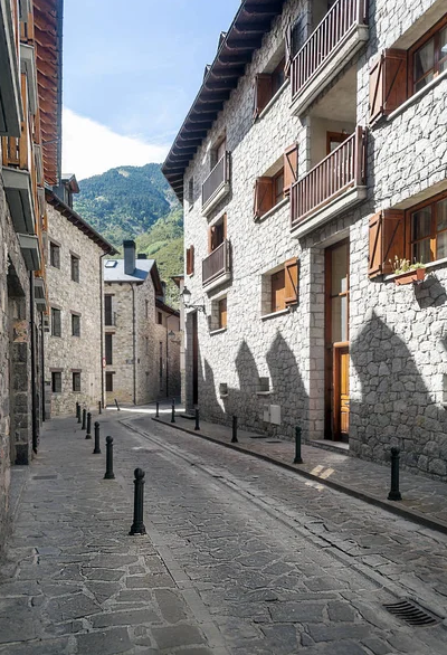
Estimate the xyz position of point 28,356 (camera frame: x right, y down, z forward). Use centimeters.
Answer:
(-376, 55, 1030)

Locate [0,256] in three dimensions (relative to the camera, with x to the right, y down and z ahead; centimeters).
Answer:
(-225, -72, 539)

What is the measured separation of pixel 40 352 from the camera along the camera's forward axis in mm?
18791

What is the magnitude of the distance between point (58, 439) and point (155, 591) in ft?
36.5

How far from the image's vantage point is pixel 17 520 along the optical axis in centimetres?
609

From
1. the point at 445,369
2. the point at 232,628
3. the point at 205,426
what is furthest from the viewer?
the point at 205,426

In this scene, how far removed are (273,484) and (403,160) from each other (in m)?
5.67

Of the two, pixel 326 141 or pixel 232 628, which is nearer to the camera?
pixel 232 628

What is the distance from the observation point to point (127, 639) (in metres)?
3.40

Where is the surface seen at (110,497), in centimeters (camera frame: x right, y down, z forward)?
(-153, 230, 719)

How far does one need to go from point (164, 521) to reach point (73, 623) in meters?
2.55

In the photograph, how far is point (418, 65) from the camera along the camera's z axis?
906 centimetres

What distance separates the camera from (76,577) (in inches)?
174

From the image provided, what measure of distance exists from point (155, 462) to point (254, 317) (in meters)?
6.30

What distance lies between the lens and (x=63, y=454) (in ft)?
37.8

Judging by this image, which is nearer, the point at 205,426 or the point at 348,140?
the point at 348,140

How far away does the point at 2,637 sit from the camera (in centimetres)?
343

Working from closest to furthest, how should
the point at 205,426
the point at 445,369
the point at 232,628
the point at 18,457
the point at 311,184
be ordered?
the point at 232,628
the point at 445,369
the point at 18,457
the point at 311,184
the point at 205,426

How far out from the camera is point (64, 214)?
24338 mm

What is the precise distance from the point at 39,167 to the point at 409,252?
8351 millimetres

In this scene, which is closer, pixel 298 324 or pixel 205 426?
pixel 298 324

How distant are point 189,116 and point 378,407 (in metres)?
13.5

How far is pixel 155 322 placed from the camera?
42649mm
